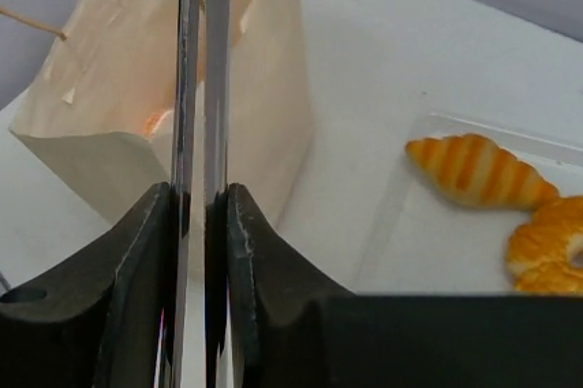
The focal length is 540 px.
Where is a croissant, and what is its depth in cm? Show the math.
Location: (468, 167)
Endpoints: (461, 203), (498, 146)
Apparent size = √((498 − 461)² + (203 − 146)²) = 68 px
True size ≈ 7.0 cm
Distance from the camera = focal length × true size ÷ apparent size = 540 × 7.0 ÷ 68 = 55.6 cm
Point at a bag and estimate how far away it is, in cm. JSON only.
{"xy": [94, 112], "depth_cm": 49.9}
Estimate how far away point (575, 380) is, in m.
0.031
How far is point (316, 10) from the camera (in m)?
0.804
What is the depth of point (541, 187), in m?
0.542
